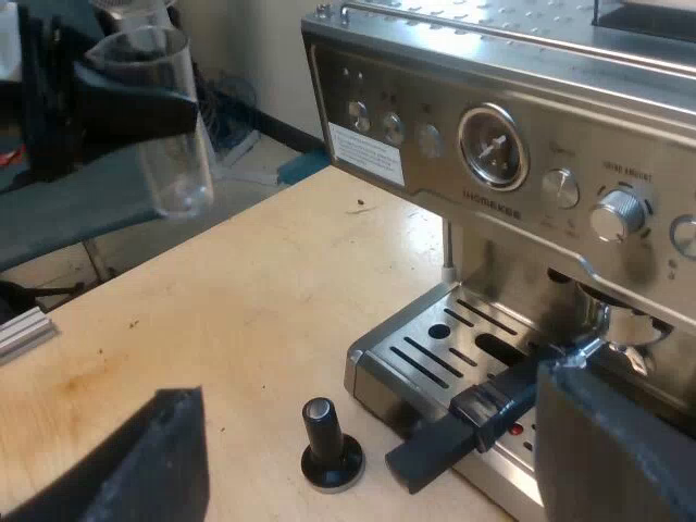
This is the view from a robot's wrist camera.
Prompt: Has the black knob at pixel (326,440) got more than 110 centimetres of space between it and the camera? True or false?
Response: false

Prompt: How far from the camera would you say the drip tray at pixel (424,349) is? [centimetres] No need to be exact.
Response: 54 centimetres

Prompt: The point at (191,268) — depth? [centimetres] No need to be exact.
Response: 79 centimetres

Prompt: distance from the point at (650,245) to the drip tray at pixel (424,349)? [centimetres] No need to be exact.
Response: 28 centimetres

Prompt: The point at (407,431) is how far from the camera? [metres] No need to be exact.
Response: 0.53 metres

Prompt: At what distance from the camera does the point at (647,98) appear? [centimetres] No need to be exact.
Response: 25 centimetres

